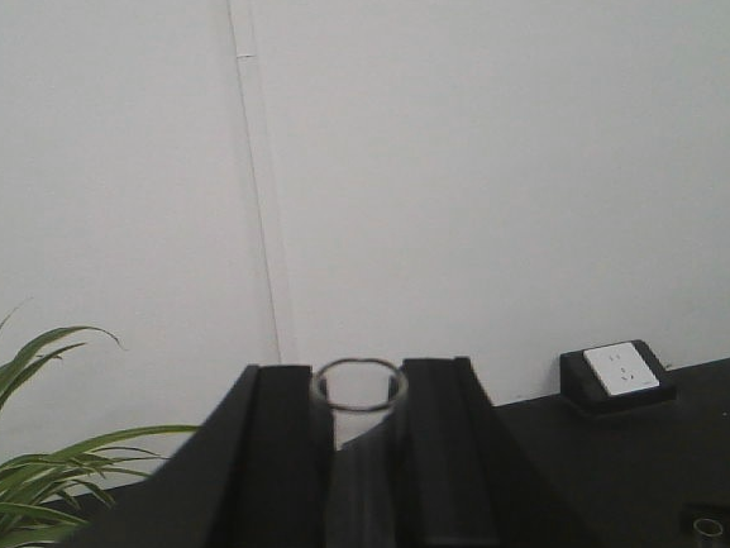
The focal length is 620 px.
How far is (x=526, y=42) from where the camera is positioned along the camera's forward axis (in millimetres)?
902

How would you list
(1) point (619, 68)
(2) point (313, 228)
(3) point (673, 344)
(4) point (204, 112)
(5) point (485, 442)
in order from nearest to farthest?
(5) point (485, 442), (4) point (204, 112), (2) point (313, 228), (1) point (619, 68), (3) point (673, 344)

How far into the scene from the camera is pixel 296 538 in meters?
0.076

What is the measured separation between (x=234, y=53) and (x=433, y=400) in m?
0.793

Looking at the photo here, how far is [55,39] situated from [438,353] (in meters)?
0.682

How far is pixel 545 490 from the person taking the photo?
0.084 metres

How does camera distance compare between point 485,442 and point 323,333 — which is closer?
point 485,442

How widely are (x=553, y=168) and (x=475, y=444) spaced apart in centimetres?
92.7

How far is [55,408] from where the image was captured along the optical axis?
86.2 cm

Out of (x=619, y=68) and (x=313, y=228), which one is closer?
(x=313, y=228)

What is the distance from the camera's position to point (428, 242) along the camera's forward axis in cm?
93.6

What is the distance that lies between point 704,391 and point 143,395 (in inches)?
33.69

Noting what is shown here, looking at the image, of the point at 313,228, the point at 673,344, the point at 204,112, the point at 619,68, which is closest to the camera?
the point at 204,112

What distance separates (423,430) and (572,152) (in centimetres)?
94.3

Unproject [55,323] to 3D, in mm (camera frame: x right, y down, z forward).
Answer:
(-414, 66, 835)

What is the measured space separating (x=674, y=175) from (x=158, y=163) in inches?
31.20

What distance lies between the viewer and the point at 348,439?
0.335ft

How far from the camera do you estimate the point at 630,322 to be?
105.4cm

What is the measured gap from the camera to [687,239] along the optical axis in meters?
1.043

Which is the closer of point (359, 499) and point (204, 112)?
point (359, 499)

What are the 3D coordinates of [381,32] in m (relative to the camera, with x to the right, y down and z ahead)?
(0.023, -0.332, 0.848)

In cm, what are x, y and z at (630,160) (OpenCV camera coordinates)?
(41.6, -17.9, 98.5)

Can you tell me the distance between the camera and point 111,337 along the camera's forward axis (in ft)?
2.812
